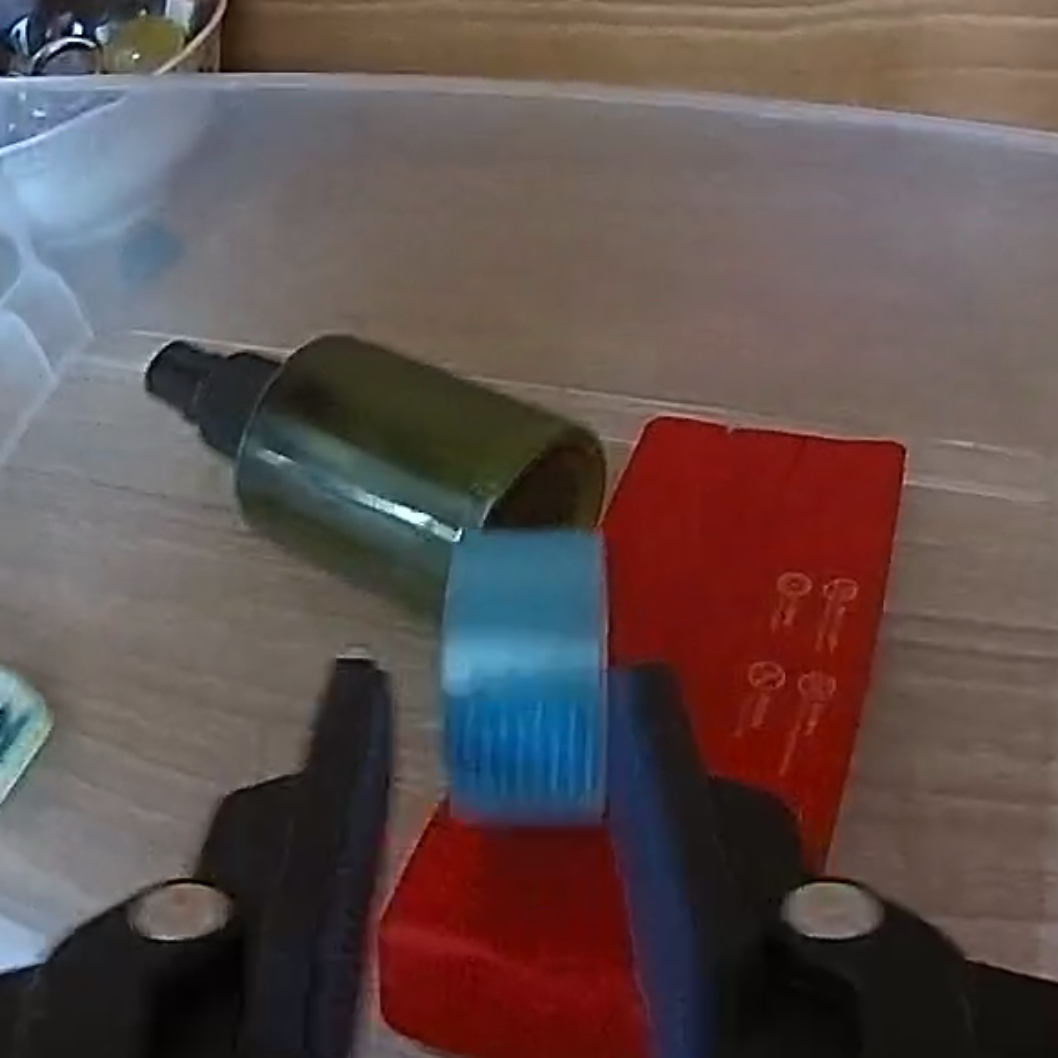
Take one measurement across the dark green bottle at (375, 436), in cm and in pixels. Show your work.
True size ≈ 3.9 cm
Endpoints: (320, 562), (410, 358)
Size in the image = √((410 − 320)² + (562 − 358)²) = 223 px
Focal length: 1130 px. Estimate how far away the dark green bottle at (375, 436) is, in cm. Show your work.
Distance = focal length × true size ÷ size in the image = 1130 × 3.9 ÷ 223 = 19.8 cm
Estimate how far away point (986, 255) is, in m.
0.184
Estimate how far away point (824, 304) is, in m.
0.204
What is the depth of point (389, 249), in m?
0.227
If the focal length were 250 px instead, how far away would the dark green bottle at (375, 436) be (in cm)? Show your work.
Distance = focal length × true size ÷ size in the image = 250 × 3.9 ÷ 223 = 4.4 cm
